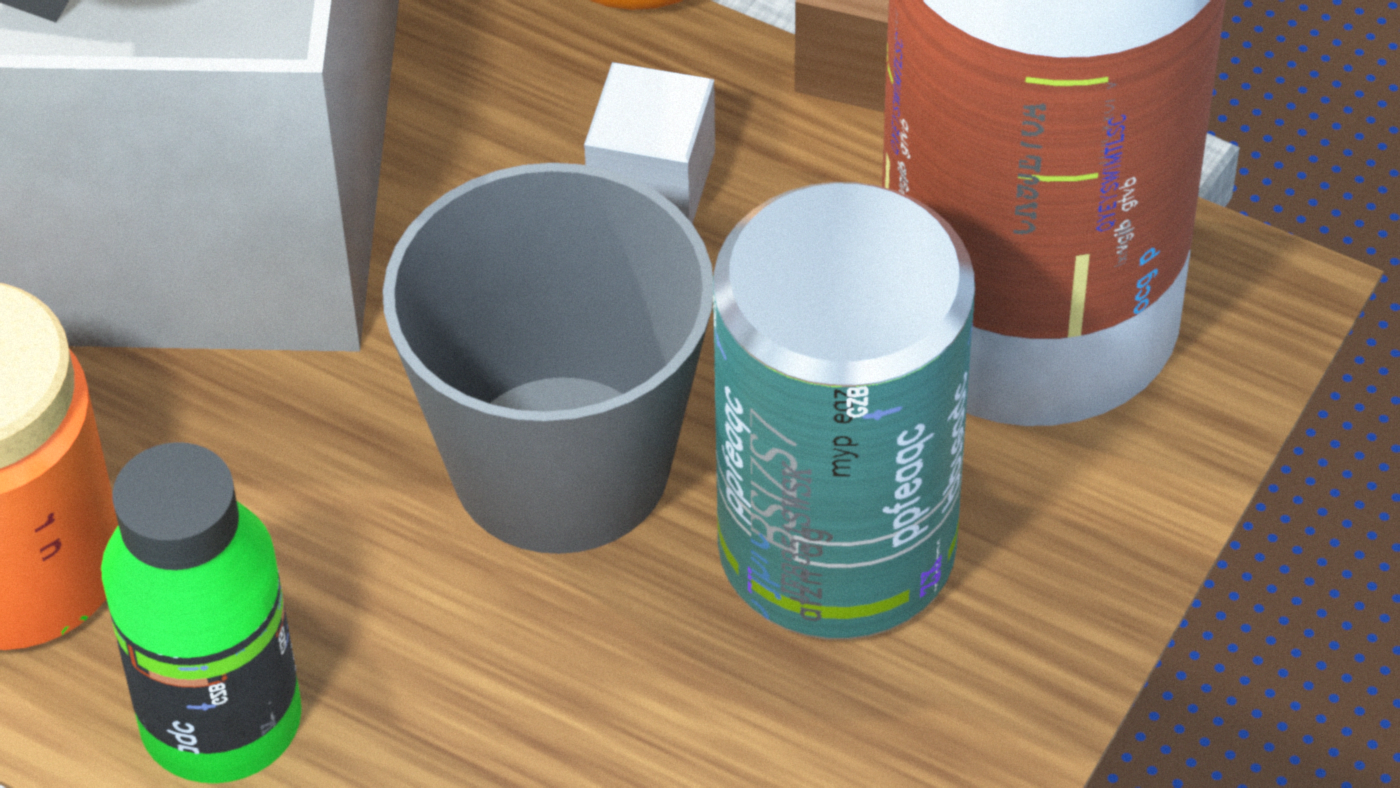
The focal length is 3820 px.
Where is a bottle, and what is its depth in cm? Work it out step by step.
Pixel: (199, 618)
Endpoints: (114, 631), (281, 593)
Span in the image = √((281 − 114)² + (631 − 593)²) = 171 px
Physical span ≈ 4.3 cm
Distance from the camera = focal length × physical span ÷ span in the image = 3820 × 4.3 ÷ 171 = 96.1 cm
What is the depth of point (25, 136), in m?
1.034
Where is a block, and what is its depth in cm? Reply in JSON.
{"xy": [656, 132], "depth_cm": 110.9}
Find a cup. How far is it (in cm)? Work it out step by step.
Pixel: (552, 335)
Endpoints: (498, 171), (642, 520)
Span in the image = √((642 − 498)² + (520 − 171)²) = 378 px
Physical span ≈ 10.5 cm
Distance from the camera = focal length × physical span ÷ span in the image = 3820 × 10.5 ÷ 378 = 106.1 cm
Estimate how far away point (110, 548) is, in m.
0.968
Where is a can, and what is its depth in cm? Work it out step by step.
Pixel: (840, 407)
Endpoints: (715, 411), (965, 411)
Span in the image = 965 − 715 = 250 px
Physical span ≈ 6.5 cm
Distance from the camera = focal length × physical span ÷ span in the image = 3820 × 6.5 ÷ 250 = 99.3 cm
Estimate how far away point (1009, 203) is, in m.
1.010
